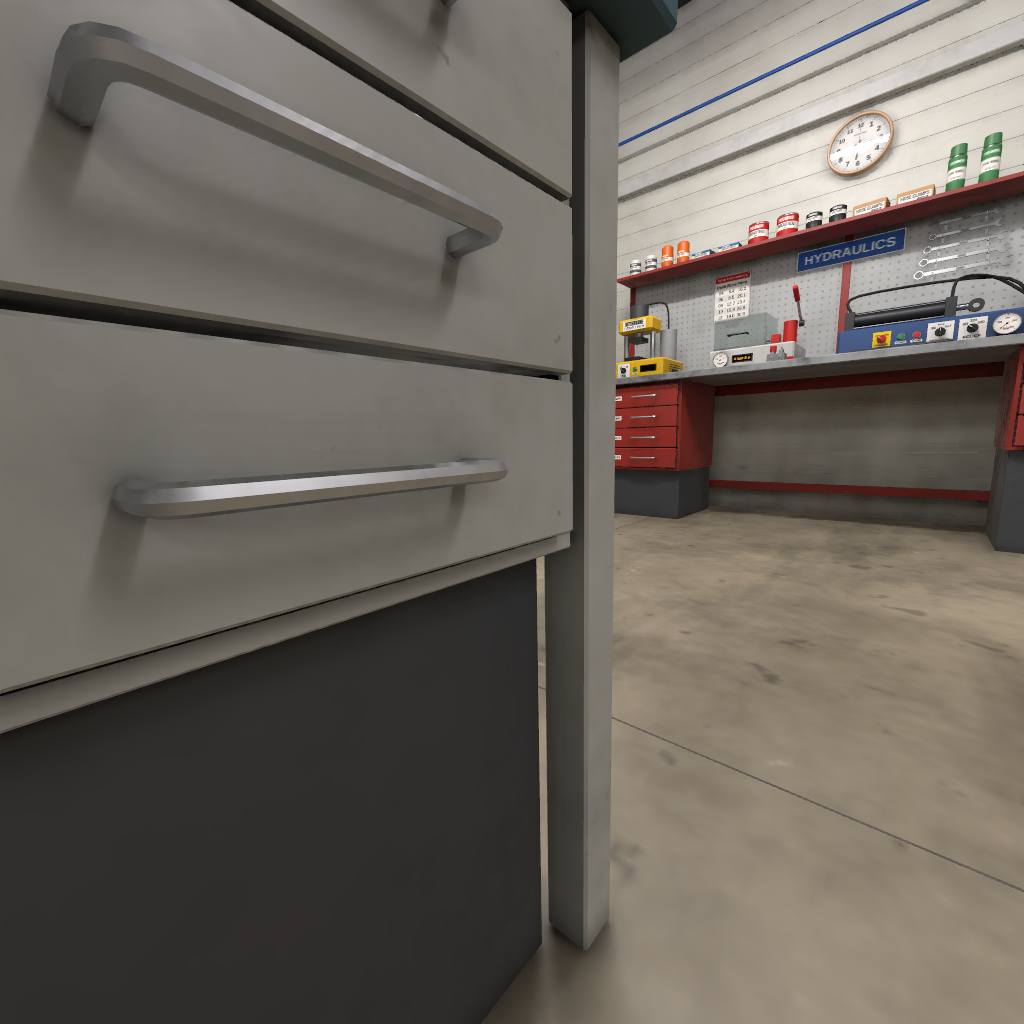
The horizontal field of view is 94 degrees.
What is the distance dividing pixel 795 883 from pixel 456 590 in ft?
1.856

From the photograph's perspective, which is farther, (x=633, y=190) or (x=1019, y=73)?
(x=633, y=190)

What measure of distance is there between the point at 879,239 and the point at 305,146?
344.7 cm

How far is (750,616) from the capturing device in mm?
1353

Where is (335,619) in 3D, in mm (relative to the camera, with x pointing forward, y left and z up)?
(250, 94, -57)

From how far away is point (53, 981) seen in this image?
20.0 cm

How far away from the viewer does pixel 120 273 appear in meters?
0.161

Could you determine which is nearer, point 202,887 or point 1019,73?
point 202,887

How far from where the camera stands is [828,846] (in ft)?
1.965

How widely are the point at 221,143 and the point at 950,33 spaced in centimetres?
390.7

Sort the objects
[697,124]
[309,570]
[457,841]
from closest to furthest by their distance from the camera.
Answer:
[309,570] < [457,841] < [697,124]

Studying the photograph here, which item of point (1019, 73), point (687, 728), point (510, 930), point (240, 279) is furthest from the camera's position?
point (1019, 73)

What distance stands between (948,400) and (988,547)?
3.079 ft

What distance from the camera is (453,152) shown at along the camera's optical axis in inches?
10.29

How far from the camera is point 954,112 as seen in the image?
239.0cm

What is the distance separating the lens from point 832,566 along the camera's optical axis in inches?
72.12

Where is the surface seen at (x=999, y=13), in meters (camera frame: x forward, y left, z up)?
(2.250, -2.334, 2.387)

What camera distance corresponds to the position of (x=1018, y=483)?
1.936m

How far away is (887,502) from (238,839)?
11.360 feet

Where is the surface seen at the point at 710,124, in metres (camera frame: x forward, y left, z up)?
(3.131, -1.322, 2.581)

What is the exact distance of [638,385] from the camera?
293.8cm

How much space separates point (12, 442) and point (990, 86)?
153.06 inches

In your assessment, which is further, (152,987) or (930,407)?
(930,407)
